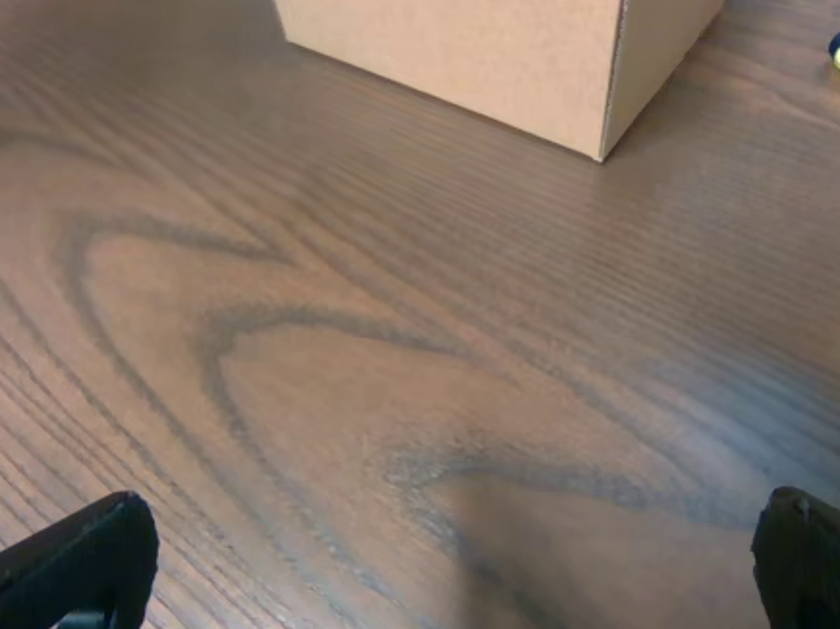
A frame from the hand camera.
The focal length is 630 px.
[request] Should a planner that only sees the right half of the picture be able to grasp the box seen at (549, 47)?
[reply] yes
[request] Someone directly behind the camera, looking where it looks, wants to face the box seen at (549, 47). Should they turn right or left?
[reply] right
